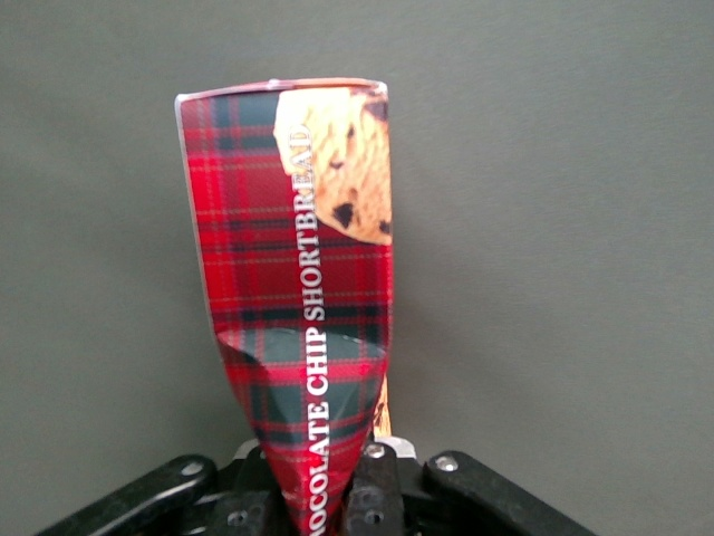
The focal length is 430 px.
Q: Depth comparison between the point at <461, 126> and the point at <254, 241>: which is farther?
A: The point at <461, 126>.
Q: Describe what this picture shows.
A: A black gripper holds a crushed red tartan box of chocolate chip shortbread, with a cookie pictured on it, in front of a plain grey background.
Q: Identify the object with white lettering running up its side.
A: It is a box of chocolate chip shortbread.
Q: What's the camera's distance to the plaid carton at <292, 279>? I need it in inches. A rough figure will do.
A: 3 in.
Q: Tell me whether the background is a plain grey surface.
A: Yes, it's plain grey.
